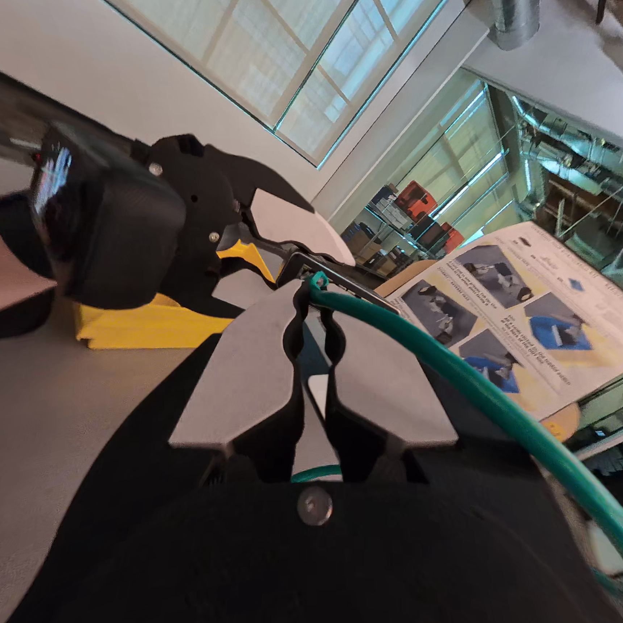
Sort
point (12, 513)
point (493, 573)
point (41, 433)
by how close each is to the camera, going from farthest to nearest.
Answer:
point (41, 433) → point (12, 513) → point (493, 573)

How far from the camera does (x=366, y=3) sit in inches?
94.64

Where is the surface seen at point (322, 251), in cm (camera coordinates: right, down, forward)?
(0.8, -4.1, 19.9)

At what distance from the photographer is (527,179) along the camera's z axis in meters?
4.57

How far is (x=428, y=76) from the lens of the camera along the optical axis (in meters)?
2.84

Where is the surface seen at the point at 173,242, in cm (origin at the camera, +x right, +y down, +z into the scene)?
(-4.3, -2.2, 9.2)

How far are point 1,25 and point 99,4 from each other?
543 millimetres

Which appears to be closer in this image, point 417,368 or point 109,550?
point 109,550

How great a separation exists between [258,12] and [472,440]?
3144 millimetres

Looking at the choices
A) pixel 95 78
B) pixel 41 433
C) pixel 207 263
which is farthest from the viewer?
pixel 95 78

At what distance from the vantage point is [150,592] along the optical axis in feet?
0.14

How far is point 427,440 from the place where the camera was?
65mm

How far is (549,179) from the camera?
441.5 cm

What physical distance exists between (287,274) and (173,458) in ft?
0.49

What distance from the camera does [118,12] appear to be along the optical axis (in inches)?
72.01

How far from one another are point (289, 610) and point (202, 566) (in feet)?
0.05

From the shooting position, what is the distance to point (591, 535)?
3311mm

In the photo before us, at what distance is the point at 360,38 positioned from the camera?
2586 millimetres

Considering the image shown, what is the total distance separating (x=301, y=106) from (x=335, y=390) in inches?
134.44

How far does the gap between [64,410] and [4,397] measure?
0.156 ft

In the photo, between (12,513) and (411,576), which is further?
(12,513)

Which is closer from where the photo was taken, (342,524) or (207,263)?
(342,524)

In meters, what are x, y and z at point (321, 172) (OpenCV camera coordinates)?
(0.127, -1.660, 3.420)
